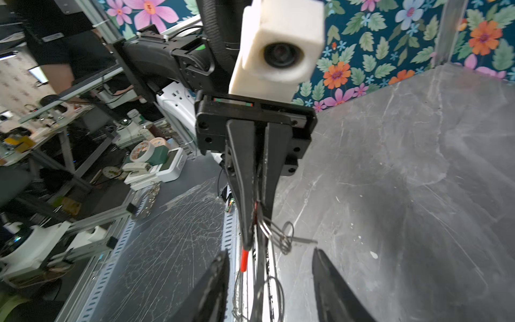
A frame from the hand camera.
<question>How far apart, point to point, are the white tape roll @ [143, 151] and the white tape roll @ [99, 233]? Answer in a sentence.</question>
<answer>I'd say 295 mm.</answer>
